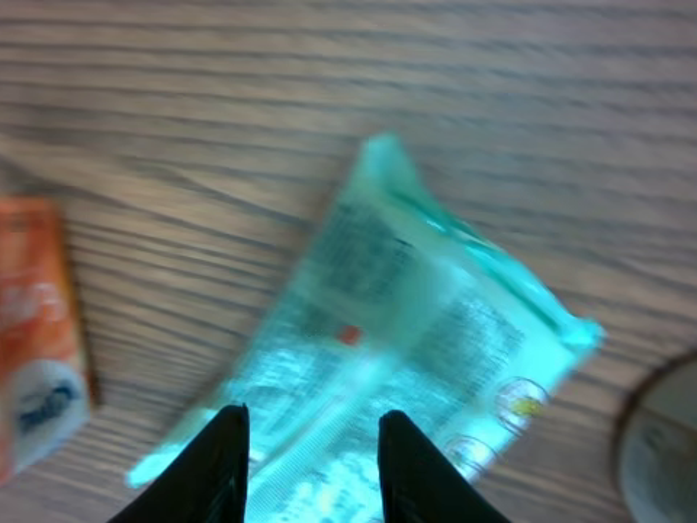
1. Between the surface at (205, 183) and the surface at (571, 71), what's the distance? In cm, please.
11.3cm
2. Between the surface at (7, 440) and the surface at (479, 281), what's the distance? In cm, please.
12.7cm
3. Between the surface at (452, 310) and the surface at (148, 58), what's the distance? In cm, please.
11.8cm
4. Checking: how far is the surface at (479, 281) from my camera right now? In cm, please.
11.9cm
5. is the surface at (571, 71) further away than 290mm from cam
No
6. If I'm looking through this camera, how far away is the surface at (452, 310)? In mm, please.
121mm
